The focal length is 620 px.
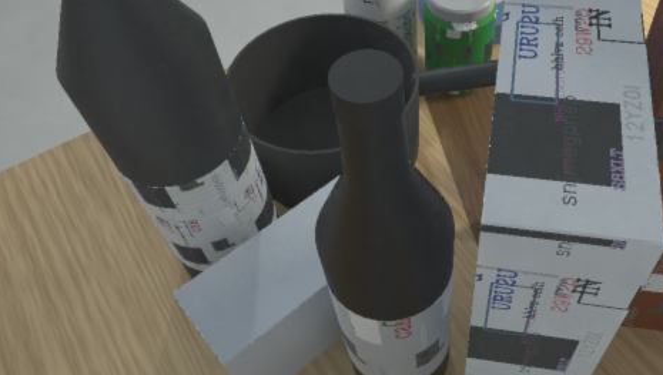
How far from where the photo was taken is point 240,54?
1.864 ft

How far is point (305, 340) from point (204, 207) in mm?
121

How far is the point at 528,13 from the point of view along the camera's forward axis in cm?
26.2

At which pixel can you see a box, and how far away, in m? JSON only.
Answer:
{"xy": [561, 181], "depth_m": 0.210}

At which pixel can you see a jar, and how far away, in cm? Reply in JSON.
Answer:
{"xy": [459, 20], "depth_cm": 55.2}

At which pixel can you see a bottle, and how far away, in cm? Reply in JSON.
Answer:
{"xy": [385, 237], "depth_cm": 29.7}

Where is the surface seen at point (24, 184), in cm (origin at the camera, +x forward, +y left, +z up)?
(63.9, 29.1, 0.4)

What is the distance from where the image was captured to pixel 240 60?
0.571m

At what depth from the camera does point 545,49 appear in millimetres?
248

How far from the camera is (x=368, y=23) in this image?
577 mm

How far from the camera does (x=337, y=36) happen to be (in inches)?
23.82

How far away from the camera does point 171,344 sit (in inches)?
20.48

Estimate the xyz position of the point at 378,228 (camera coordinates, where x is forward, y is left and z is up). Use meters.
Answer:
(0.295, -0.023, -0.019)

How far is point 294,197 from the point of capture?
0.555 meters
